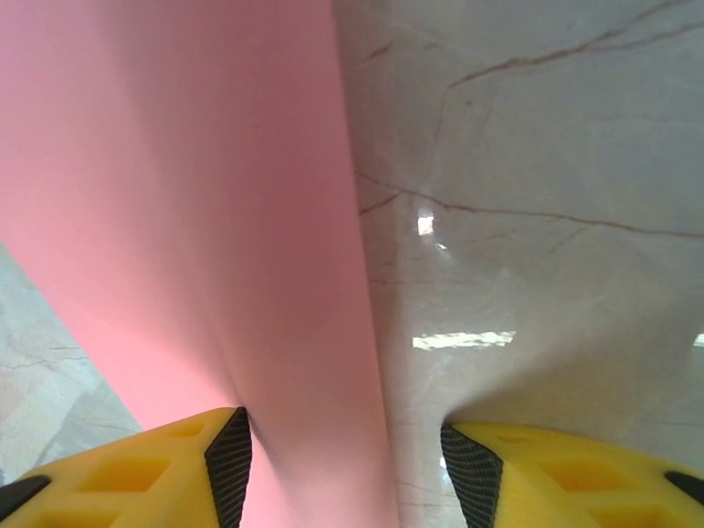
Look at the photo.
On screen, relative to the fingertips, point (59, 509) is lower.
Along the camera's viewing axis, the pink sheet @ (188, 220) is 6.6 centimeters out.
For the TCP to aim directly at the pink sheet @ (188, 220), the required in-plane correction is 2.5 centimeters left and 5.0 centimeters up.
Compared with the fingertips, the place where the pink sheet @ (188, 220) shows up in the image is higher.
